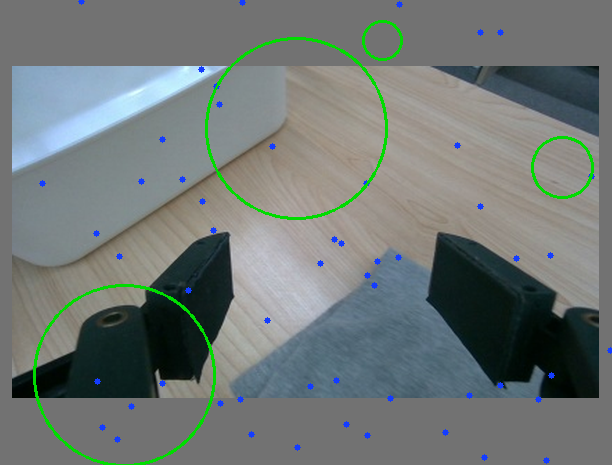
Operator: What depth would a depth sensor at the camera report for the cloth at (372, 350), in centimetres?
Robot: 16.7 cm
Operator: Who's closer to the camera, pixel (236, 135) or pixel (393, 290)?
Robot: pixel (393, 290)
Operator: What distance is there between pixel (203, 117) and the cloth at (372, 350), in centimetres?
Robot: 20.0 cm
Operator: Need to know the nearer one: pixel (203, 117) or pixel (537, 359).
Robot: pixel (537, 359)
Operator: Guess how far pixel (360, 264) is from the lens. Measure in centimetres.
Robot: 22.8 cm
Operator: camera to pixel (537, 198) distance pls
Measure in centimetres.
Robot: 25.4 cm
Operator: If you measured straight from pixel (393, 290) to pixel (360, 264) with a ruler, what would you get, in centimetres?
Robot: 4.5 cm
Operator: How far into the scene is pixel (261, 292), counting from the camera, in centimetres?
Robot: 22.0 cm
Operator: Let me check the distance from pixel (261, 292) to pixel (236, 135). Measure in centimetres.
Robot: 14.1 cm
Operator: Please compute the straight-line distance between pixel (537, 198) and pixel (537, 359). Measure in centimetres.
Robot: 24.7 cm
